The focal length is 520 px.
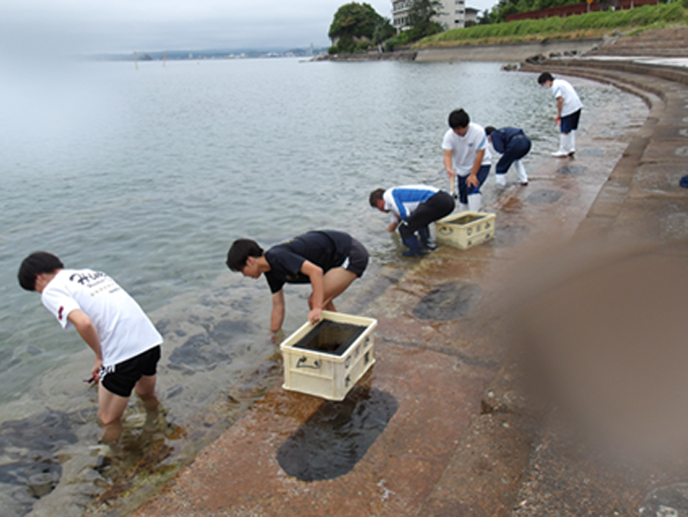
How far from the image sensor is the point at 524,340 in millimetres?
3836

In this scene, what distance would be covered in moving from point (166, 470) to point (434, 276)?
3.28 meters

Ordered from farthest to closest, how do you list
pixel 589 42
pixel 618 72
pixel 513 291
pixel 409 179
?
pixel 589 42, pixel 618 72, pixel 409 179, pixel 513 291

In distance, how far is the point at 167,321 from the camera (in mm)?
5660

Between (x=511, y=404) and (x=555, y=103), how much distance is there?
23.1 m

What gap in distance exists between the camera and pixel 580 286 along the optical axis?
4.40 meters

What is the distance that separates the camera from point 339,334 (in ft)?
13.0

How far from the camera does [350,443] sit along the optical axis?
10.00 ft

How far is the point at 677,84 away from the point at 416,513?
20563 millimetres

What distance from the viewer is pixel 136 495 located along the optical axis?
2.96 metres

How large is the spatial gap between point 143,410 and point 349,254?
2.07 metres

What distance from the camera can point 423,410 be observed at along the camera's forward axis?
3.26 meters

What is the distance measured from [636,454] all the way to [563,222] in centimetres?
491

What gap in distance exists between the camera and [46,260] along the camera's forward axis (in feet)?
10.5

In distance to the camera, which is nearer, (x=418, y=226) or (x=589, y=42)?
(x=418, y=226)

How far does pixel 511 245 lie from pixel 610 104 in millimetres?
16645

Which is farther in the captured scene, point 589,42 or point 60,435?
point 589,42

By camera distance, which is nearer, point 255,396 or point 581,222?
point 255,396

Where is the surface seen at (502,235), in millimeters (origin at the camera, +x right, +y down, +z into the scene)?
(2039, -296, 6645)

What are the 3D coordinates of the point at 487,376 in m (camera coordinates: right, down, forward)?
(0.98, 0.81, 3.53)

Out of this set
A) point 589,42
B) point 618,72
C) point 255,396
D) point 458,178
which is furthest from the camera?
point 589,42

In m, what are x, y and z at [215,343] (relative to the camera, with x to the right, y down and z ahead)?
(-1.27, 0.84, 5.12)

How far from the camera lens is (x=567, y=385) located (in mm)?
3055
